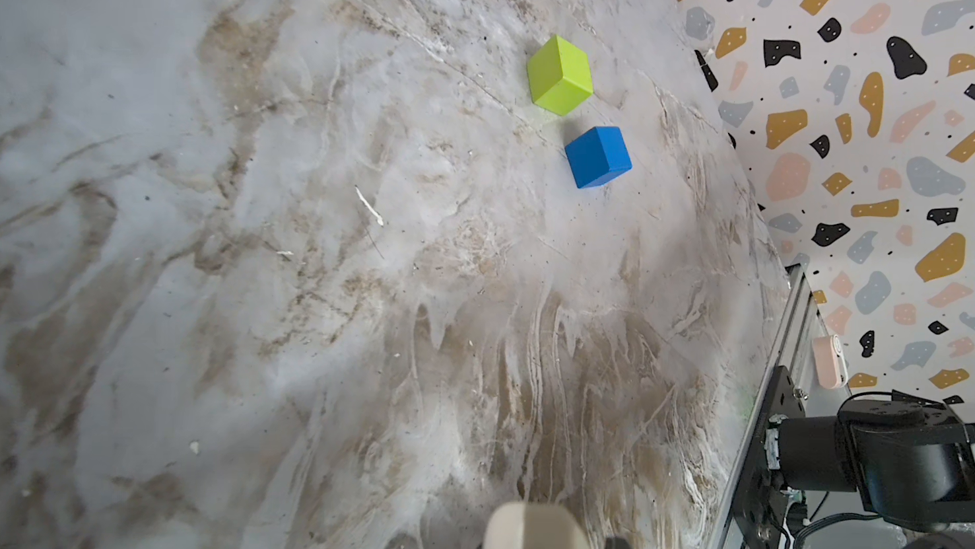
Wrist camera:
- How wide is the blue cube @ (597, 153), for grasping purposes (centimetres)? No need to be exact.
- Around 4 cm.
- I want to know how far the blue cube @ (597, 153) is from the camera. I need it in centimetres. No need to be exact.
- Around 30 cm.
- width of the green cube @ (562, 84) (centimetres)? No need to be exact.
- Around 4 cm.
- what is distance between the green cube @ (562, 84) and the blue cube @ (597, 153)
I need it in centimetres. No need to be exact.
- Around 5 cm.
